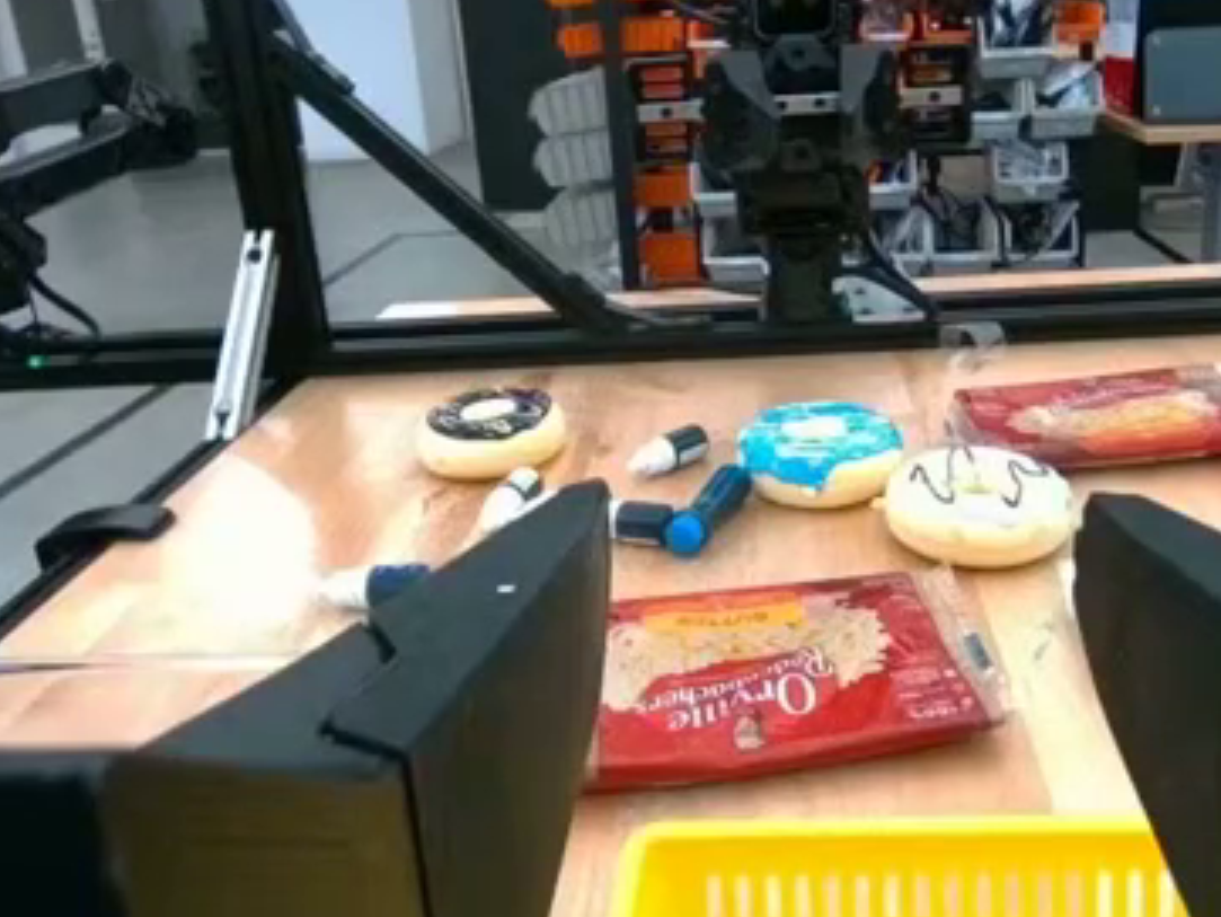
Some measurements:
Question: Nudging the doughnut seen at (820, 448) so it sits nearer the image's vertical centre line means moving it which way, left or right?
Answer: left

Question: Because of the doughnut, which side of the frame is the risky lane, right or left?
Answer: right

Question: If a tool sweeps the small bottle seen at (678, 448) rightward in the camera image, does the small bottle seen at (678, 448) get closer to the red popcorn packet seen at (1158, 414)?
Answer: yes

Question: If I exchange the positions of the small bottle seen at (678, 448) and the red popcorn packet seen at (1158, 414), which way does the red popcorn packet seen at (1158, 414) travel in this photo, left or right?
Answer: left

